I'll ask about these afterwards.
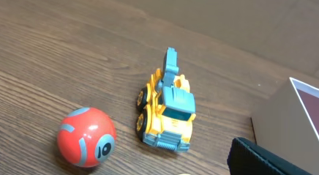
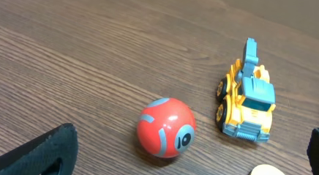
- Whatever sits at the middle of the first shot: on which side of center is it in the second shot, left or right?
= right
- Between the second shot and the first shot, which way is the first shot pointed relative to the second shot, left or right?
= right
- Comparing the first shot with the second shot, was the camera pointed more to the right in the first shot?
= yes
